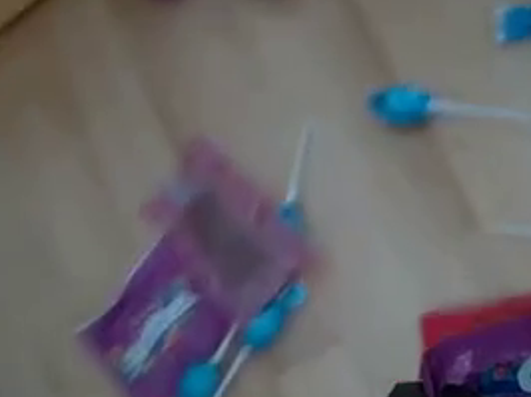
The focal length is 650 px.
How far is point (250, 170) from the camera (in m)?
0.37
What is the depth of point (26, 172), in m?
0.42
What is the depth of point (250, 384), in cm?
36.1
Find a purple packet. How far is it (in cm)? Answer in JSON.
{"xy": [164, 324], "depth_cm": 37.0}
